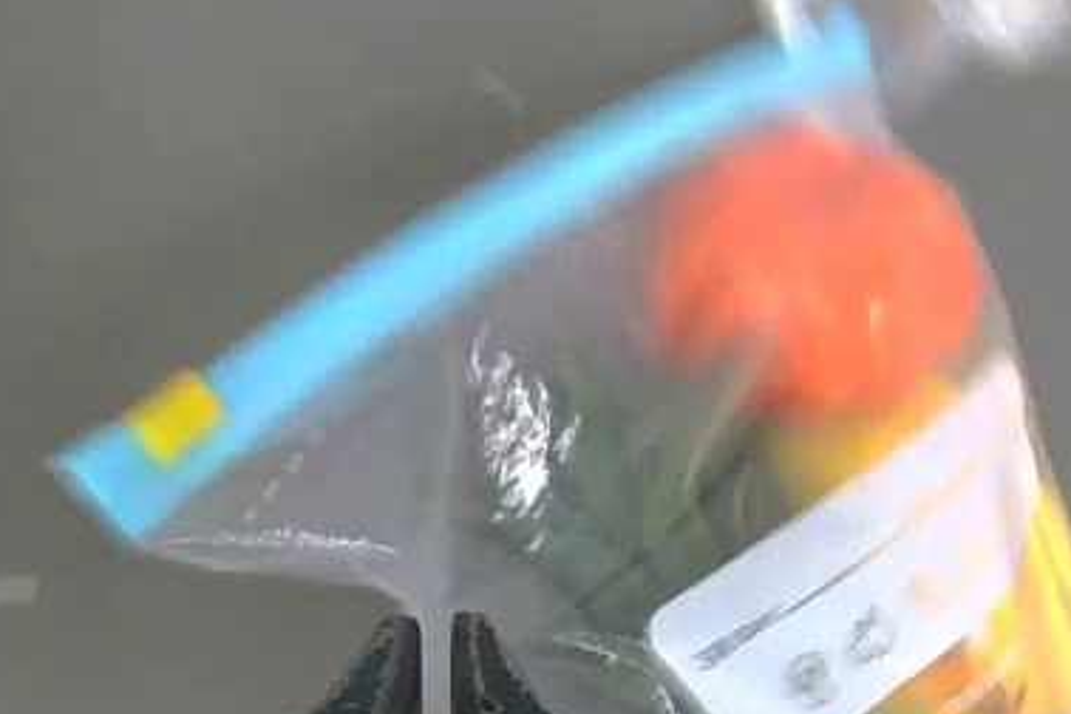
depth reading for the white label: 22.5 centimeters.
width of the white label: 4.0 centimeters.
depth at the teal-blue zip strip: 21.9 centimeters.
